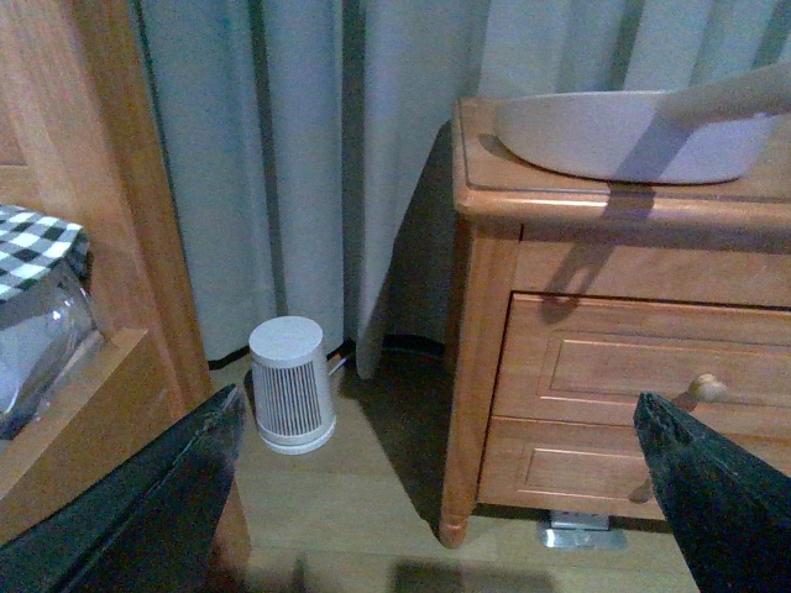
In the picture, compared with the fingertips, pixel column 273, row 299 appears higher.
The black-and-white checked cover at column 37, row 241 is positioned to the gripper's left.
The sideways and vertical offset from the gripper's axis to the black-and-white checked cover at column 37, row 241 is 0.228 m to the left and 0.048 m down.
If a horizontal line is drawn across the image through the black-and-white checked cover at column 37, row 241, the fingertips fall below it.
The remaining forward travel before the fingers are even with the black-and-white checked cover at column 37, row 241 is 0.201 m.
